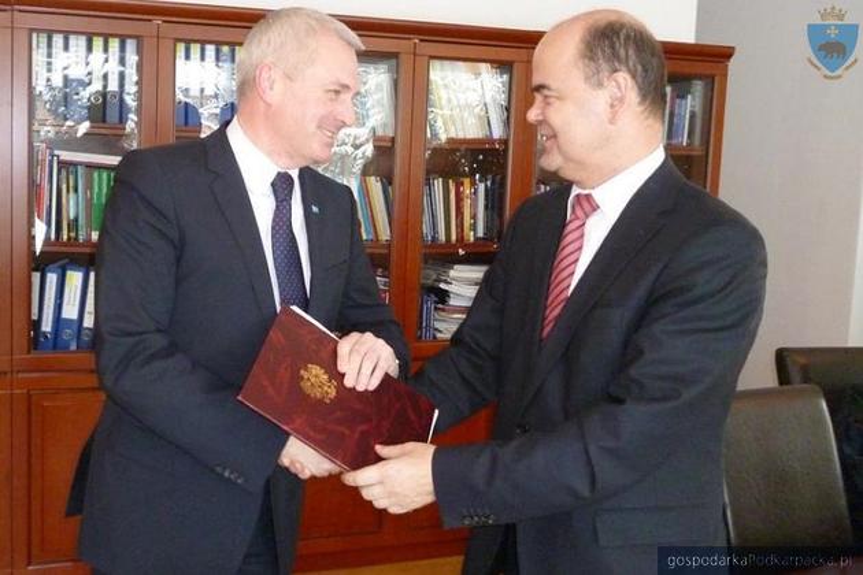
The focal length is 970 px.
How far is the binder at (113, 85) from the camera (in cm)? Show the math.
Edges: (113, 36), (112, 124)
Physical span ≈ 28.7 cm
Span in pixels = √((113 - 112)² + (124 - 36)²) = 88 px
Depth = focal length × physical span / span in pixels = 970 × 28.7 / 88 = 316.4 cm
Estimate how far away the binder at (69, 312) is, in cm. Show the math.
Edges: (75, 265), (65, 350)
Physical span ≈ 28.4 cm
Span in pixels = √((75 - 65)² + (350 - 265)²) = 86 px
Depth = focal length × physical span / span in pixels = 970 × 28.4 / 86 = 320.3 cm
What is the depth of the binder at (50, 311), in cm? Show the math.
Edges: (55, 262), (43, 351)
Physical span ≈ 29.4 cm
Span in pixels = √((55 - 43)² + (351 - 262)²) = 90 px
Depth = focal length × physical span / span in pixels = 970 × 29.4 / 90 = 316.9 cm
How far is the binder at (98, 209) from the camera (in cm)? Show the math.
Edges: (99, 168), (96, 240)
Physical span ≈ 24.0 cm
Span in pixels = √((99 - 96)² + (240 - 168)²) = 72 px
Depth = focal length × physical span / span in pixels = 970 × 24.0 / 72 = 323.3 cm
